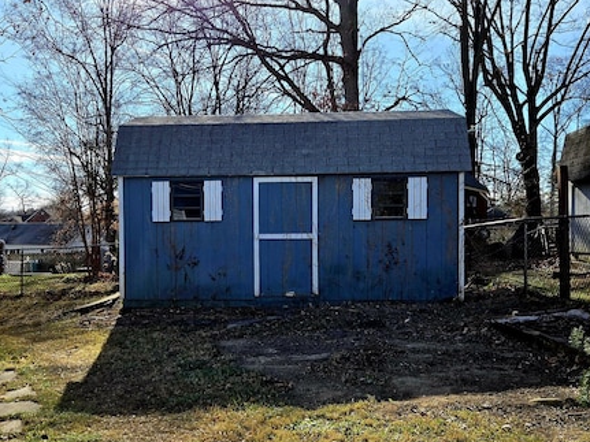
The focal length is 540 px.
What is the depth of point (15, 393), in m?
4.848
